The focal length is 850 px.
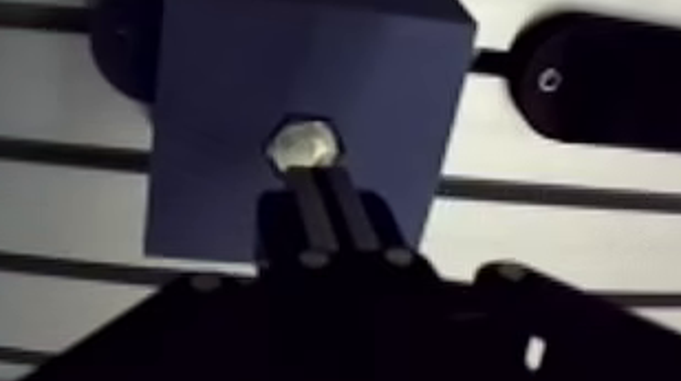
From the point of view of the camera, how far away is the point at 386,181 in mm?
217

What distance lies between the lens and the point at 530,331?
131 mm

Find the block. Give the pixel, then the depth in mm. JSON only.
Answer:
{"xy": [296, 27], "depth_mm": 192}

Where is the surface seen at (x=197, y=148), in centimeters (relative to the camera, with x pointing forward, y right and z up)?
(20.4, -3.5, 1.0)

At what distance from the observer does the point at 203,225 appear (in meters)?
0.216

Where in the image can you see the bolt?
[300,148]

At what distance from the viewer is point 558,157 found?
1.008 feet

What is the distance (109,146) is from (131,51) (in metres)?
0.044

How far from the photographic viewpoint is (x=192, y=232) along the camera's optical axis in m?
0.217

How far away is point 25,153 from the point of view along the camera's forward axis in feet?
0.912

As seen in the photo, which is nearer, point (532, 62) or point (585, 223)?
point (532, 62)

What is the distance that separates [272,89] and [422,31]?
38 millimetres

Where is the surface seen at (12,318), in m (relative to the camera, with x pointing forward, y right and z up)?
(0.313, -0.127, -0.052)

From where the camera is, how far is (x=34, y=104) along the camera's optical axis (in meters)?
0.265

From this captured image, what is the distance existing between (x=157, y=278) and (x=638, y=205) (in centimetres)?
19.2

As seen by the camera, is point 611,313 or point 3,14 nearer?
point 611,313

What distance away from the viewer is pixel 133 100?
256mm

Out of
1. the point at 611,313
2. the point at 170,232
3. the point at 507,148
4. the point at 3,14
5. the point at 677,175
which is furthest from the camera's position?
the point at 677,175

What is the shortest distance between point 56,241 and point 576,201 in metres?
0.198
